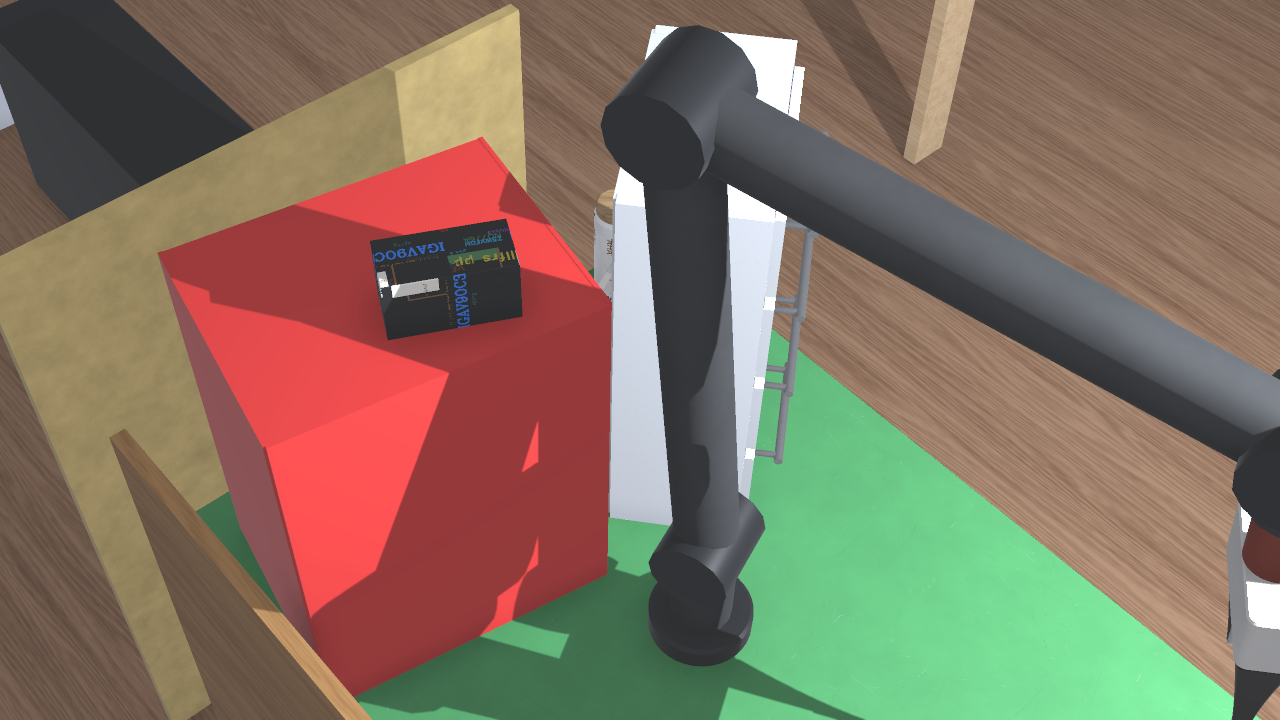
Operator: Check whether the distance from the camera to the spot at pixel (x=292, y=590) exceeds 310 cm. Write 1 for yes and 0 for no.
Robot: 0
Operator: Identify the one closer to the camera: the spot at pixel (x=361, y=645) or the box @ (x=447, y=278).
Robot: box @ (x=447, y=278)
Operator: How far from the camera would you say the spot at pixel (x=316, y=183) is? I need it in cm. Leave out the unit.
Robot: 217
